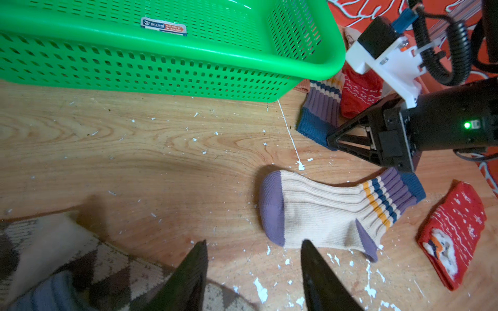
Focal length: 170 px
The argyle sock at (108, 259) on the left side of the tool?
yes
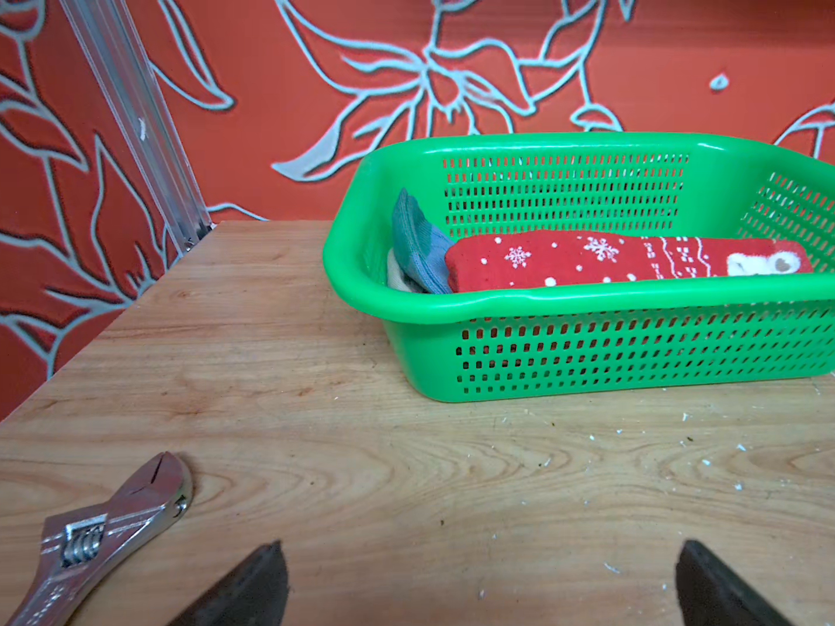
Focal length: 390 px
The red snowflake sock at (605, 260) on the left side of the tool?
no
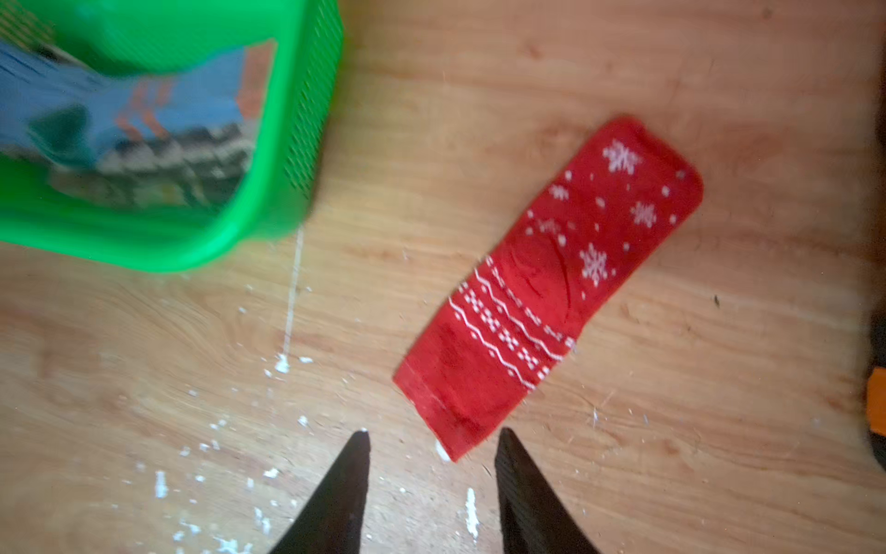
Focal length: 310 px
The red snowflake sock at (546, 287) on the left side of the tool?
no
